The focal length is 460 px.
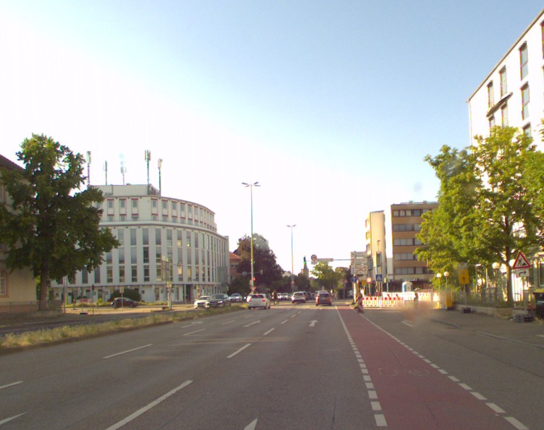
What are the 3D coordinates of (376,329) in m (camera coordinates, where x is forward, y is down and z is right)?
(18.18, 4.61, 4.30)

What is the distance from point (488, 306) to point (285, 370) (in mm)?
18806

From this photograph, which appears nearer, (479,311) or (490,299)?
(479,311)

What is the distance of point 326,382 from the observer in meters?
7.41

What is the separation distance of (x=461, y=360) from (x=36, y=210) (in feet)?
130

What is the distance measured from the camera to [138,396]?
6.73 metres

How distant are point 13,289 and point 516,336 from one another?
4108 centimetres

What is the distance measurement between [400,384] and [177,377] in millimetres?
3928

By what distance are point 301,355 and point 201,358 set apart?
2.38m

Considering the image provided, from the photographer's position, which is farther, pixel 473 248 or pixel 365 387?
pixel 473 248

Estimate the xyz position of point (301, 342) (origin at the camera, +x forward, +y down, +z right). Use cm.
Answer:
(1364, 385, 92)

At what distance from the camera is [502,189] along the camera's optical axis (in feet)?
73.1

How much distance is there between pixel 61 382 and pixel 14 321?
29.9m

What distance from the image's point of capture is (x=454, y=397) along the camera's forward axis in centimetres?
610

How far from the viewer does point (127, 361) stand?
10445 mm

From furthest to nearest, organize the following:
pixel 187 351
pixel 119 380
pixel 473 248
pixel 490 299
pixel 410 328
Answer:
pixel 490 299, pixel 473 248, pixel 410 328, pixel 187 351, pixel 119 380

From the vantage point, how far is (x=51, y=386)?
7.91m

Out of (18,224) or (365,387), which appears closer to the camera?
(365,387)

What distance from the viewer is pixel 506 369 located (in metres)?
8.22

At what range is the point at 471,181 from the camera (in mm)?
23190

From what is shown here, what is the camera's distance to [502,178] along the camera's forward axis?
2262 centimetres

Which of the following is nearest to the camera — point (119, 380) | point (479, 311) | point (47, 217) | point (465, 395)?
point (465, 395)

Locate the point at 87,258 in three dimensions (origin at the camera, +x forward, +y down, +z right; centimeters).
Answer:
(4397, 425, -1684)
